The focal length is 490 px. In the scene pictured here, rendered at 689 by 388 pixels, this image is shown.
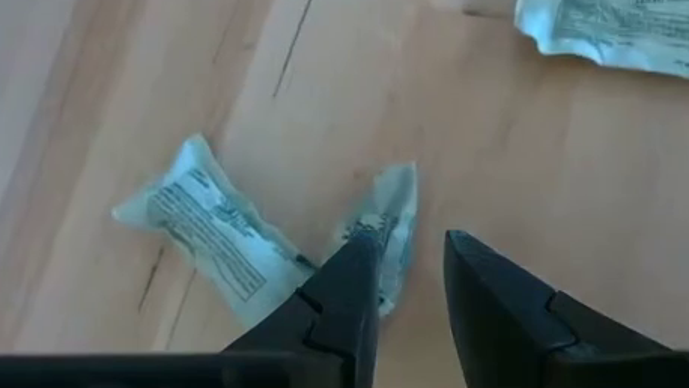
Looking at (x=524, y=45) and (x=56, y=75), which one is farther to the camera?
(x=56, y=75)

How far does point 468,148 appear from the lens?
0.398ft

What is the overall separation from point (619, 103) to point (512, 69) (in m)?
0.027

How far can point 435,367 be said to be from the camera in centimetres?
11.5

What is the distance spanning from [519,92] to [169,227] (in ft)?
0.329

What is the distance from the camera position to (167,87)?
0.495ft

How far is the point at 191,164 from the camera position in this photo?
139 mm

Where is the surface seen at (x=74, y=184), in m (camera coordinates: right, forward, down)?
(-0.082, 0.155, -0.003)

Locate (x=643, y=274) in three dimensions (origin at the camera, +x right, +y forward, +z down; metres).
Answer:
(0.067, 0.105, 0.018)

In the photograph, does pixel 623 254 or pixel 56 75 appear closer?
pixel 623 254

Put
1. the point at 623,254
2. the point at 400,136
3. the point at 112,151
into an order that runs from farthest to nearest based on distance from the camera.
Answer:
the point at 112,151 > the point at 400,136 > the point at 623,254

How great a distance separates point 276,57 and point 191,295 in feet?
0.231

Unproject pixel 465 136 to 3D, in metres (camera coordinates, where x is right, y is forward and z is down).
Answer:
(0.031, 0.122, -0.015)

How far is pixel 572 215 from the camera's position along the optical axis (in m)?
0.112

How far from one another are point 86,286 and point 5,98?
74mm

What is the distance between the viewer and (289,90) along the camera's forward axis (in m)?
0.139

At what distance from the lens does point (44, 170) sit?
0.522 feet

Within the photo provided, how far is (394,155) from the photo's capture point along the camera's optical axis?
0.127 m

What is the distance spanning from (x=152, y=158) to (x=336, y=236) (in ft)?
0.204

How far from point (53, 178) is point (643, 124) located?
0.551 feet

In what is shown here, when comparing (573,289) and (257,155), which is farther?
(257,155)

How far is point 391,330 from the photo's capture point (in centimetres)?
12.0

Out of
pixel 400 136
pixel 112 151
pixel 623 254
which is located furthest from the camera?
pixel 112 151
